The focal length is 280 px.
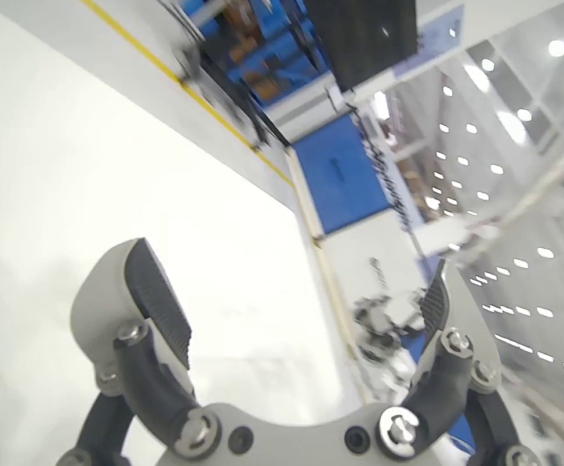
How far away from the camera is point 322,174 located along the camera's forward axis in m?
3.74

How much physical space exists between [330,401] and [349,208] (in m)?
2.99

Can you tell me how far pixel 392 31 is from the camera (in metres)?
2.25

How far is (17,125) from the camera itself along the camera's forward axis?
0.27 meters

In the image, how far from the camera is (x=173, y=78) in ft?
6.90

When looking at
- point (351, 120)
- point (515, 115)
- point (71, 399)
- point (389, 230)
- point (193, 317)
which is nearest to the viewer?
point (71, 399)

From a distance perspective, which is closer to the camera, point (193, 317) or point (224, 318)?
point (193, 317)

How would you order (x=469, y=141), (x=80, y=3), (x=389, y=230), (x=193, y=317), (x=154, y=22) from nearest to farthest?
(x=193, y=317)
(x=80, y=3)
(x=154, y=22)
(x=389, y=230)
(x=469, y=141)

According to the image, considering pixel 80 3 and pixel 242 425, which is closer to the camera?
pixel 242 425

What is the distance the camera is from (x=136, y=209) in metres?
0.37

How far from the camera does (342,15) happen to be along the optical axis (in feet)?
6.87

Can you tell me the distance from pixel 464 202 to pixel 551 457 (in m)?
5.04

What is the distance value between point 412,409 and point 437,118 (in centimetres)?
657.4

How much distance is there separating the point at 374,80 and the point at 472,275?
5.24 meters

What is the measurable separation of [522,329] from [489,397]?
791.4 centimetres

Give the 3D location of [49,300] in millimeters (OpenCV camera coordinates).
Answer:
(-204, 59, 246)

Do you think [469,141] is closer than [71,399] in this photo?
No

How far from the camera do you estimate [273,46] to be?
2.69 metres

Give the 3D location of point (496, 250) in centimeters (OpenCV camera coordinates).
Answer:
(484.6, 39.1, 576.4)

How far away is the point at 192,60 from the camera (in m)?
2.23

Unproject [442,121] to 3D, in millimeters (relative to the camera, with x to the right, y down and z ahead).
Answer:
(3226, -2253, 5370)

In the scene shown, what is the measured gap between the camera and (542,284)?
4.81 metres

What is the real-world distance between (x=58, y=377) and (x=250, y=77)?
10.690 feet
